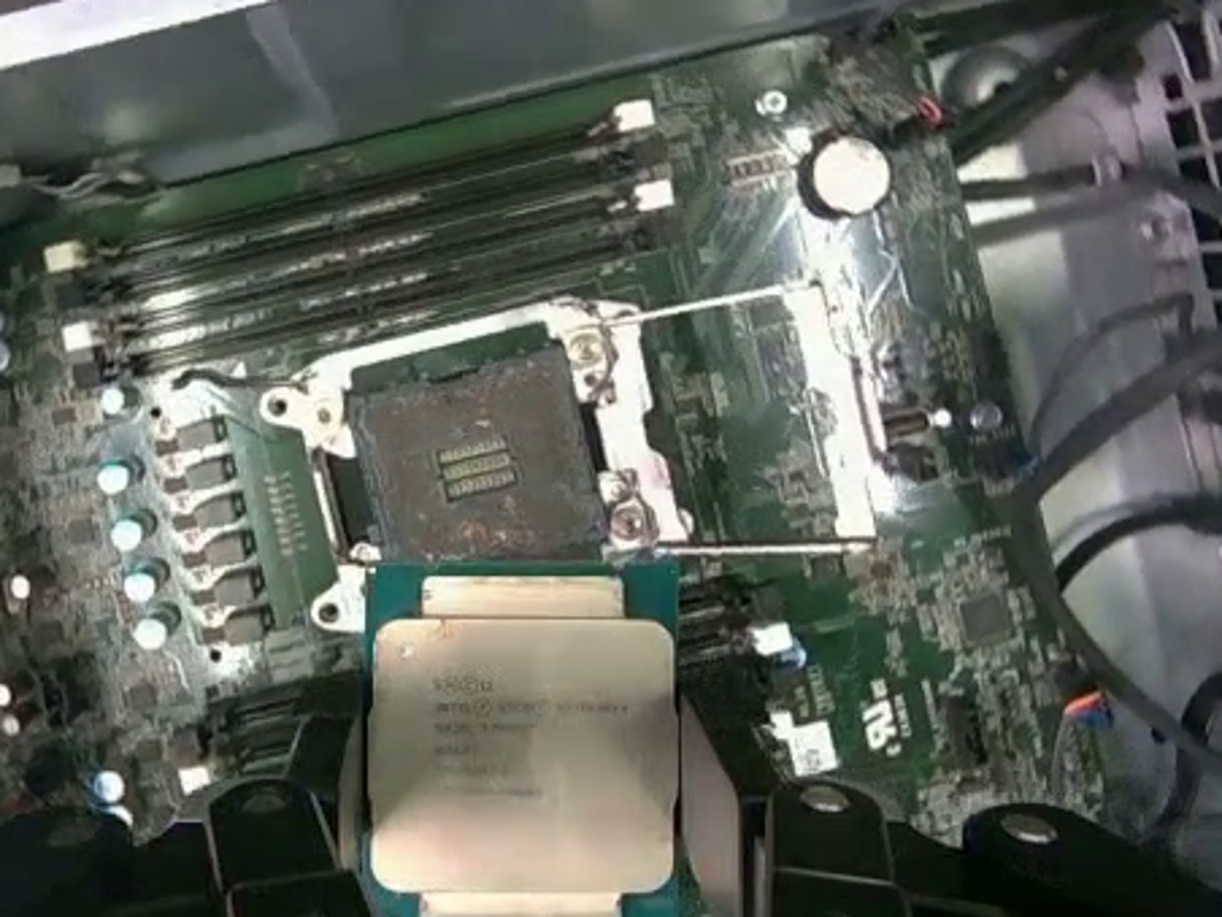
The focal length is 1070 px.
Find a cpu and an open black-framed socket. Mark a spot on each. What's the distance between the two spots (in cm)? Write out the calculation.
Cpu: pixel (523, 756), depth ≈ 14.7 cm
Open black-framed socket: pixel (469, 458), depth ≈ 28.2 cm
Offset in the image plane ≈ 2.3 cm
Depth offset = 28.2 - 14.7 = 13.5 cm
Distance = sqrt(offset in the image plane^2 + depth offset^2) = sqrt(2.3^2 + 13.5^2) = 13.7 cm
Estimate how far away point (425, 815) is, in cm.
14.7
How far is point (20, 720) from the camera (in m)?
0.277
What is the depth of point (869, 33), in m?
0.269
